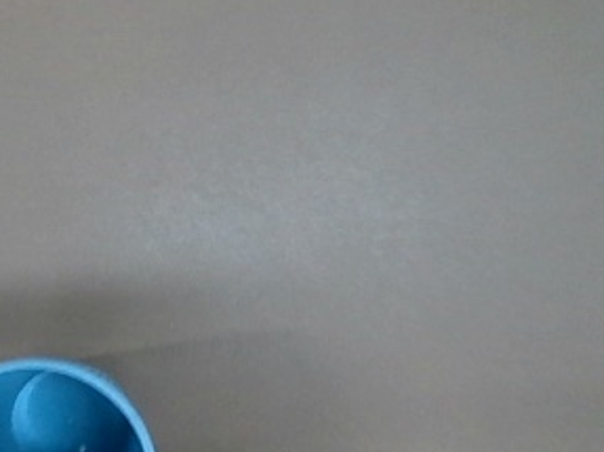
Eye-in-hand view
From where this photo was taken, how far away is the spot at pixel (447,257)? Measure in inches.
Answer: About 15.3 inches.
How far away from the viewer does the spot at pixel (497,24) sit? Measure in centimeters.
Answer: Estimated at 39.6 centimeters.
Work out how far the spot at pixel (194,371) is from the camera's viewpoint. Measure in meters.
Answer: Estimated at 0.368 meters.
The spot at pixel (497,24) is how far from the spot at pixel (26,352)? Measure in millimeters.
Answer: 261 millimeters or so.
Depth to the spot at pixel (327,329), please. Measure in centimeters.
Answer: Depth: 37.8 centimeters.
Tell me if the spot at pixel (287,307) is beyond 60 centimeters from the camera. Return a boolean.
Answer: false
